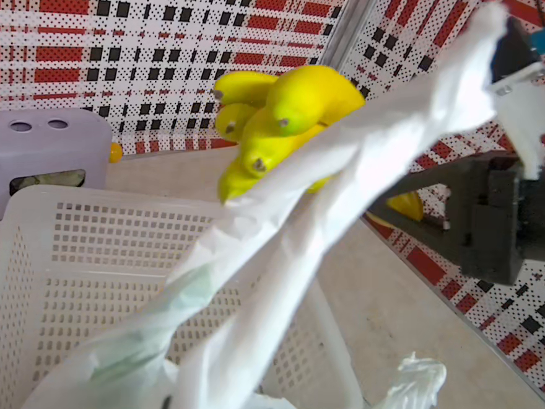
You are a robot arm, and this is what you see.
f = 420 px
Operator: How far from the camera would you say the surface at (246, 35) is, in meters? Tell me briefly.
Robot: Relative to the camera, the surface at (246, 35) sits at a depth of 0.753 meters.
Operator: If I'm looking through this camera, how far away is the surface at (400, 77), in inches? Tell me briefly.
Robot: The range from the camera to the surface at (400, 77) is 33.2 inches.
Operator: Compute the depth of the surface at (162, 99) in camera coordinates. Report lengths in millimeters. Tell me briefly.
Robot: The camera sees the surface at (162, 99) at a depth of 731 millimeters.
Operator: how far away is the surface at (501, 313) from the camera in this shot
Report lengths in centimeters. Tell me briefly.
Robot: Seen from the camera, the surface at (501, 313) lies at a depth of 80.5 centimeters.
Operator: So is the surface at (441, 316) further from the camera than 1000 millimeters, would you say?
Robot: no
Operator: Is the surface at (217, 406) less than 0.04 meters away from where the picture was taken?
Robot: no
